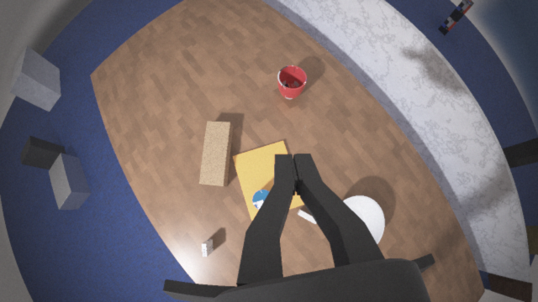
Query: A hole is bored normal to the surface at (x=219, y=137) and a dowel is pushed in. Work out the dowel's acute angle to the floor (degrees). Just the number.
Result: 90
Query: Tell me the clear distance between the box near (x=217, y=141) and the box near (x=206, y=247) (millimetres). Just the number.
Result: 140
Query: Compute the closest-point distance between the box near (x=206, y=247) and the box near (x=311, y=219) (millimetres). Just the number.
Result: 225
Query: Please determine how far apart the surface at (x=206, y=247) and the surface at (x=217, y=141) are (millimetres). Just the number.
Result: 257
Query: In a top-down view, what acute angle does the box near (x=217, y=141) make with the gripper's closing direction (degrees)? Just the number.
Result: 85
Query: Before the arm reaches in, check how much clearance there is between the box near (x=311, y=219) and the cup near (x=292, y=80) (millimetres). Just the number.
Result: 283
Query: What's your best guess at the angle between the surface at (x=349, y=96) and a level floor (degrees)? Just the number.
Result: 0
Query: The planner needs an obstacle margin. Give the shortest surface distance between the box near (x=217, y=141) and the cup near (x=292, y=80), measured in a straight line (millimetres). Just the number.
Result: 149
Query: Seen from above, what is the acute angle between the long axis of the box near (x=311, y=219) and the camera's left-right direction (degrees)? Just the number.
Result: 31
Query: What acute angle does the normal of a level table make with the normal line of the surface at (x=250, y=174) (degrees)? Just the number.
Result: 0
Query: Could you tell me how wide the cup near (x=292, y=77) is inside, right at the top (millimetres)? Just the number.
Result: 65
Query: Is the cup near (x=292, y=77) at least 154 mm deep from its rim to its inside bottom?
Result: no
